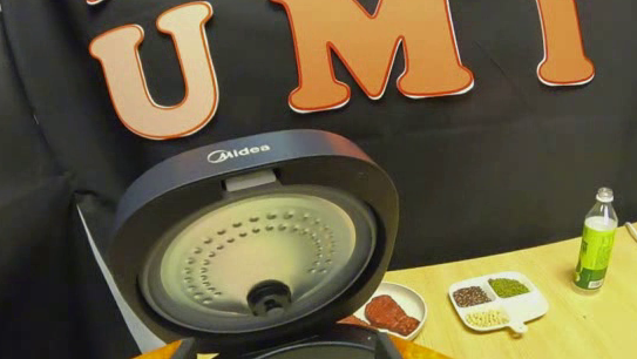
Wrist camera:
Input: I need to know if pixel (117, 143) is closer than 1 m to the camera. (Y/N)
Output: Y
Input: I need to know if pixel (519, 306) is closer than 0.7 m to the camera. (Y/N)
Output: Y
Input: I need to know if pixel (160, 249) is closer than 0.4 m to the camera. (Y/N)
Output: Y
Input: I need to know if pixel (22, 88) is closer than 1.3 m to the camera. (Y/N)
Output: Y
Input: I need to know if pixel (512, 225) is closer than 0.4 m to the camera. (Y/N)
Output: N
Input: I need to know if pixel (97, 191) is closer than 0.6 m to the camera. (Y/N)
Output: N
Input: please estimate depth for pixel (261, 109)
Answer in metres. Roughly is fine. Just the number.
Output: 0.70
